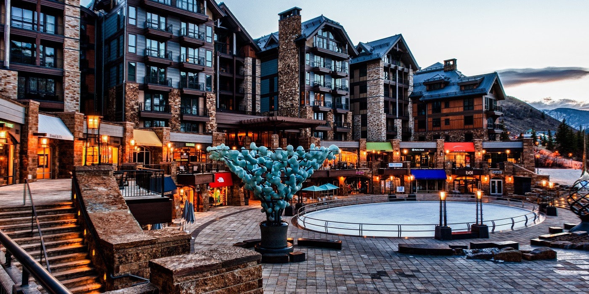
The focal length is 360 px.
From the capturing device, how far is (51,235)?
9.03 meters

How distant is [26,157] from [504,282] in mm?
24649

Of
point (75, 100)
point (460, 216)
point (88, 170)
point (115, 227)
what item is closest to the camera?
point (115, 227)

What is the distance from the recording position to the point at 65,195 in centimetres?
1309

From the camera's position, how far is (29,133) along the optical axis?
21.2m

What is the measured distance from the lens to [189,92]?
43.3 metres

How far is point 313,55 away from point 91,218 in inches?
1888

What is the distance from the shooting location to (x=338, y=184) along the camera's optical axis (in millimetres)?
47500

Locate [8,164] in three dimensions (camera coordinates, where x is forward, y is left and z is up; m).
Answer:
(20.02, 15.81, -0.99)

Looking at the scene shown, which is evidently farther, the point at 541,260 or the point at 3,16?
the point at 3,16

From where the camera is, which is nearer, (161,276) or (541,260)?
(161,276)

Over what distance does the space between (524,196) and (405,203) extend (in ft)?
46.4

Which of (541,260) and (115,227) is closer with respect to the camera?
(115,227)

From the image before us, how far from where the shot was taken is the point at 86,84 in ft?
144

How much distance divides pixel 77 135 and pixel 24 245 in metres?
19.9

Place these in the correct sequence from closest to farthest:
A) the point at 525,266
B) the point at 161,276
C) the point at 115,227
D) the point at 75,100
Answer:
the point at 161,276, the point at 115,227, the point at 525,266, the point at 75,100

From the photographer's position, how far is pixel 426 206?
37.2 m

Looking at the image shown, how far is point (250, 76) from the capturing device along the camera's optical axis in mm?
55625

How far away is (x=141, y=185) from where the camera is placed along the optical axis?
15.4 metres

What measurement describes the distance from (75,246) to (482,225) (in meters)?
20.6

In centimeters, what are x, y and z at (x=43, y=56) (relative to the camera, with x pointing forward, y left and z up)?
(3697, 2559, 922)

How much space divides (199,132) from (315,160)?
29.2 m

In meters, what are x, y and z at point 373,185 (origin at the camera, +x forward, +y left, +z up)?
(49.34, -10.75, -5.19)
